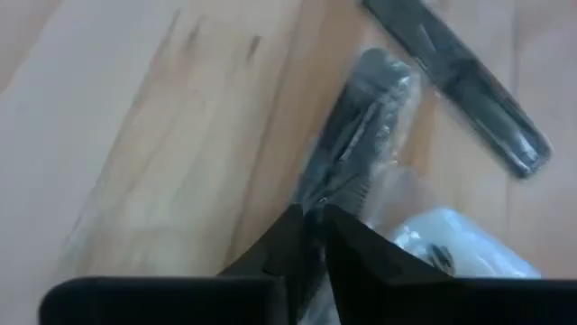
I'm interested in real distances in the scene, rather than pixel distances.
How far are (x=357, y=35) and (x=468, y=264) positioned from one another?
0.12 meters

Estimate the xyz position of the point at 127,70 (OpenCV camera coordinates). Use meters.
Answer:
(-0.067, -0.039, 0.119)

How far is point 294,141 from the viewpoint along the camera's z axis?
0.414 ft

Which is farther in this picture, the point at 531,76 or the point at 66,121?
the point at 531,76

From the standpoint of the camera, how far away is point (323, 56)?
0.460ft

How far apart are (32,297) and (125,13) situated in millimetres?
114

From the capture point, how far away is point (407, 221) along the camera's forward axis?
0.398 ft

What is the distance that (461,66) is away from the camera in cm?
15.6

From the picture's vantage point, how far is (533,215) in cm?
14.2

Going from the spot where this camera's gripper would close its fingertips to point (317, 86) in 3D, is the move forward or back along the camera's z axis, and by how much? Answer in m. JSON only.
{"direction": "forward", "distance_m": 0.026}

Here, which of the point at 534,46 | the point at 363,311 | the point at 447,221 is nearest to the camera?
the point at 363,311

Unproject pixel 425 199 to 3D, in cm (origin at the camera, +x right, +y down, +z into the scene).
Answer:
(6.1, 1.5, 13.2)

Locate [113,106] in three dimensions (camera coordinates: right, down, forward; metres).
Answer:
(-0.070, -0.023, 0.114)

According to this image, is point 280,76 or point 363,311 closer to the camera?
point 363,311

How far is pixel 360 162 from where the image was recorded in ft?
0.40

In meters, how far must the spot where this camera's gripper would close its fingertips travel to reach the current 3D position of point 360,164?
0.03

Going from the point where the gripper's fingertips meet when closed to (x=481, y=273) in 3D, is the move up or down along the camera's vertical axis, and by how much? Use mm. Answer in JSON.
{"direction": "down", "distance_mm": 23}

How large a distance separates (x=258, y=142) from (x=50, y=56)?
0.291 ft

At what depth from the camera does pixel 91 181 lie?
10.6 centimetres

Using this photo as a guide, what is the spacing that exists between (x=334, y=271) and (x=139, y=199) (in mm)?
75

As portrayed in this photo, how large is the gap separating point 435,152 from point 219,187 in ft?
0.33

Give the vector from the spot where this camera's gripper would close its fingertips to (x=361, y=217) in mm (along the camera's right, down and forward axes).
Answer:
(18, 2, 7)

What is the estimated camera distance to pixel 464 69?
0.513 ft

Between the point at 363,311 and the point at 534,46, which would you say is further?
the point at 534,46

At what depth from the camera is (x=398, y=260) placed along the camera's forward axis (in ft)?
0.21

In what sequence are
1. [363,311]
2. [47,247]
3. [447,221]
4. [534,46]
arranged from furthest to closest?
[534,46]
[447,221]
[47,247]
[363,311]
